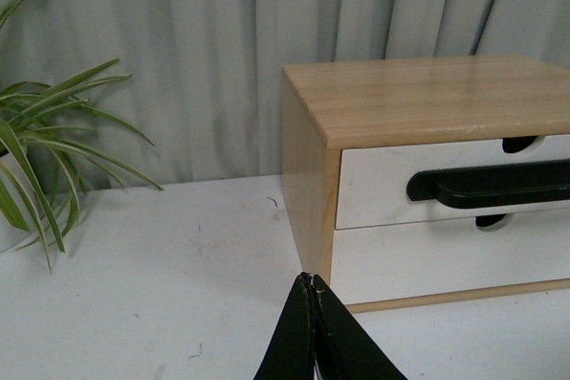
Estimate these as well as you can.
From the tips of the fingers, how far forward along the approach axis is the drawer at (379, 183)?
20.6 centimeters.

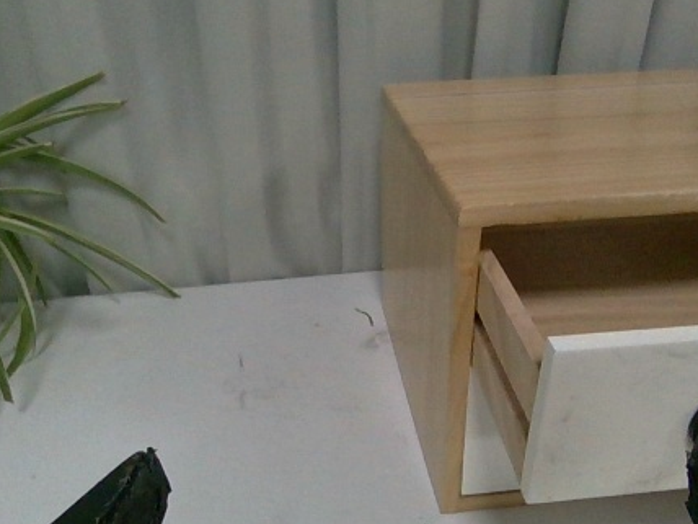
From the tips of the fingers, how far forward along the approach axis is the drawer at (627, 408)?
11.0 centimeters.

